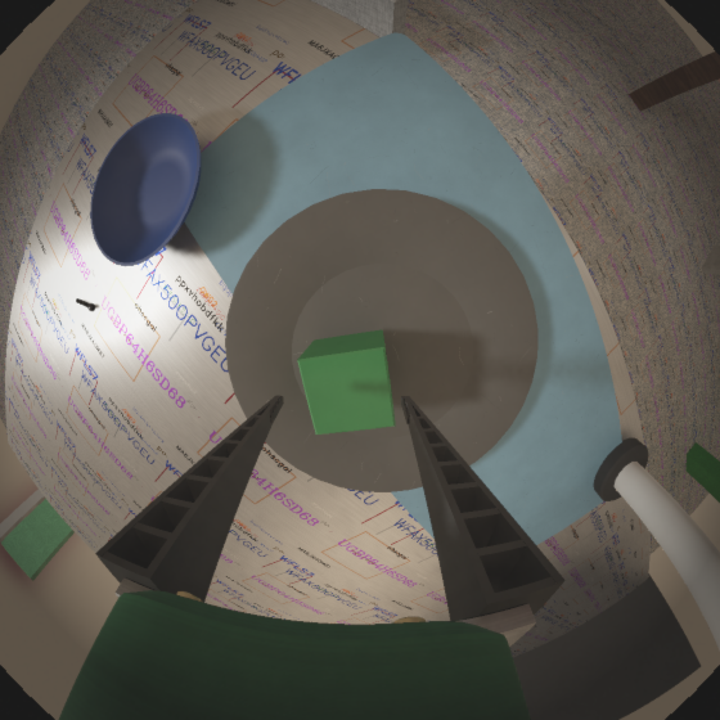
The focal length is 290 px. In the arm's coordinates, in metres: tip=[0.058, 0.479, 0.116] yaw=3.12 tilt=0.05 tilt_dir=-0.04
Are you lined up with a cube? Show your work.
Cube: pixel (347, 383)
Spot straight below the gripper: (345, 383)
Offset right in the picture ≈ 0.001 m
Offset up in the picture ≈ 0.000 m
Picture right, in the arm's axes = (cos(yaw), sin(yaw)) = (cos(3.12), sin(3.12)) = (-1.000, 0.022)
Picture up, in the arm's axes = (-sin(yaw), cos(yaw)) = (-0.022, -1.000)
Move = offset right × picture right + offset up × picture up = 0.001 × (-1.000, 0.022) + 0.000 × (-0.022, -1.000) = (-0.001, 0.000) m
Goal = tip + move = (0.058, 0.479) + (-0.001, 0.000) = (0.057, 0.479) m
Distance to move = √((-0.001)² + 0.000²) = 0.001 m
Lined up (within 0.02 m)? 0.001 < 0.02, so yes
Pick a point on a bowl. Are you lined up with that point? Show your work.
Bowl: pixel (145, 189)
Spot straight below the gripper: (345, 383)
Offset right in the picture ≈ -0.196 m
Offset up in the picture ≈ 0.164 m
Picture right, in the arm's axes = (cos(yaw), sin(yaw)) = (cos(3.12), sin(3.12)) = (-1.000, 0.022)
Picture up, in the arm's axes = (-sin(yaw), cos(yaw)) = (-0.022, -1.000)
Move = offset right × picture right + offset up × picture up = -0.196 × (-1.000, 0.022) + 0.164 × (-0.022, -1.000) = (0.192, -0.168) m
Goal = tip + move = (0.058, 0.479) + (0.192, -0.168) = (0.250, 0.311) m
Distance to move = √(0.192² + (-0.168)²) = 0.255 m
Lined up (within 0.02 m)? 0.255 ≥ 0.02, so no
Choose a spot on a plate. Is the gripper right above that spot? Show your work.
Plate: pixel (423, 313)
Spot straight below the gripper: (345, 383)
Offset right in the picture ≈ 0.054 m
Offset up in the picture ≈ 0.036 m
Picture right, in the arm's axes = (cos(yaw), sin(yaw)) = (cos(3.12), sin(3.12)) = (-1.000, 0.022)
Picture up, in the arm's axes = (-sin(yaw), cos(yaw)) = (-0.022, -1.000)
Move = offset right × picture right + offset up × picture up = 0.054 × (-1.000, 0.022) + 0.036 × (-0.022, -1.000) = (-0.055, -0.035) m
Goal = tip + move = (0.058, 0.479) + (-0.055, -0.035) = (0.003, 0.444) m
Distance to move = √((-0.055)² + (-0.035)²) = 0.065 m
Lined up (within 0.02 m)? 0.065 ≥ 0.02, so no
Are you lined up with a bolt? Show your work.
Bolt: pixel (86, 304)
Spot straight below the gripper: (345, 383)
Offset right in the picture ≈ -0.306 m
Offset up in the picture ≈ 0.061 m
Picture right, in the arm's axes = (cos(yaw), sin(yaw)) = (cos(3.12), sin(3.12)) = (-1.000, 0.022)
Picture up, in the arm's axes = (-sin(yaw), cos(yaw)) = (-0.022, -1.000)
Move = offset right × picture right + offset up × picture up = -0.306 × (-1.000, 0.022) + 0.061 × (-0.022, -1.000) = (0.305, -0.068) m
Goal = tip + move = (0.058, 0.479) + (0.305, -0.068) = (0.363, 0.411) m
Distance to move = √(0.305² + (-0.068)²) = 0.312 m
Lined up (within 0.02 m)? 0.312 ≥ 0.02, so no
